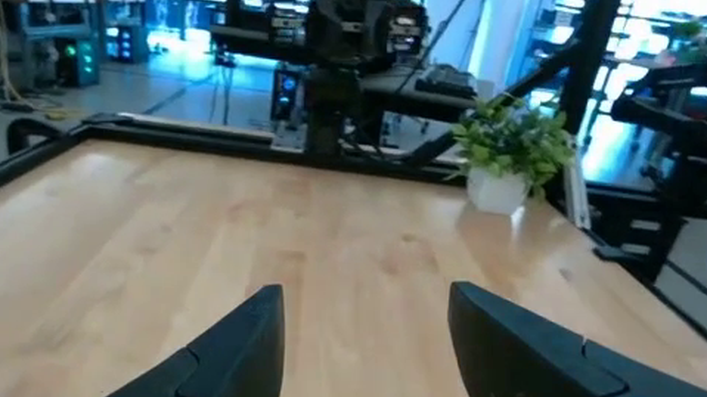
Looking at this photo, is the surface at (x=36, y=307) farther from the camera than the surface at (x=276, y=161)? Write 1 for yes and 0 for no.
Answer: 0
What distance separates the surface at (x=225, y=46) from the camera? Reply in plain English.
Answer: That's 125 centimetres.
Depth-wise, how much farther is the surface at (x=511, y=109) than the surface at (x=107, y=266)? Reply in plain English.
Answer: Close to 28 centimetres.
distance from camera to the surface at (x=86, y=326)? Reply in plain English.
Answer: Roughly 32 centimetres.
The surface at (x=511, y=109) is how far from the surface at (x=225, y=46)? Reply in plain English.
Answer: 85 centimetres or so.
